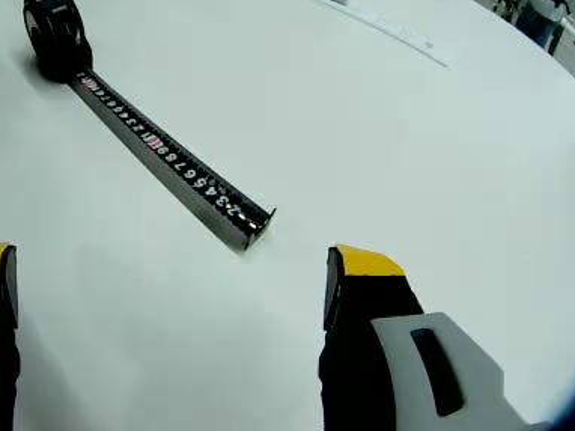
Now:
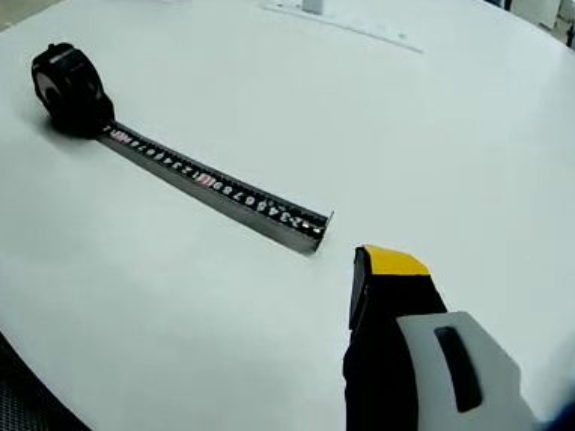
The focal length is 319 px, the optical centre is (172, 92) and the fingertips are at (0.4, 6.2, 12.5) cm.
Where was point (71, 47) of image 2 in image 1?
out of view
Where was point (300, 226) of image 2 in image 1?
[235, 216]
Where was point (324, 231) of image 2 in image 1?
[262, 228]
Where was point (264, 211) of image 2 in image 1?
[201, 189]
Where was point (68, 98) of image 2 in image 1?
[47, 38]
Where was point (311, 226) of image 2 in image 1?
[248, 219]
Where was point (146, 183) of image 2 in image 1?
[101, 134]
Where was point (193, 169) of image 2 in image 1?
[145, 128]
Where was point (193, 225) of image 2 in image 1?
[134, 187]
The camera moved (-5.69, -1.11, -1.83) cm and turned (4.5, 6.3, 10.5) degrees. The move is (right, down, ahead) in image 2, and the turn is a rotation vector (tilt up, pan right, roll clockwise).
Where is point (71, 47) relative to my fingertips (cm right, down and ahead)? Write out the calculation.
In image 1: out of view, so can't triangulate
Depth by eye ≈ 30.1 cm
Right of the camera ≈ -9.9 cm
Down from the camera ≈ -4.4 cm
Offset = (right, down, depth) - fingertips = (-9.9, -4.4, 30.1) - (0.4, 6.2, 12.5) = (-10.3, -10.6, 17.6) cm
Between the fingers? no
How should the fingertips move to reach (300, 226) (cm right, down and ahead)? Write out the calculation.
In image 1: (235, 216)
Lens distortion: too large to triangulate
Depth by eye ≈ 19.8 cm
Right of the camera ≈ 9.0 cm
Down from the camera ≈ 9.5 cm
Offset = (right, down, depth) - fingertips = (9.0, 9.5, 19.8) - (0.4, 6.2, 12.5) = (8.6, 3.3, 7.3) cm
Between the fingers? no
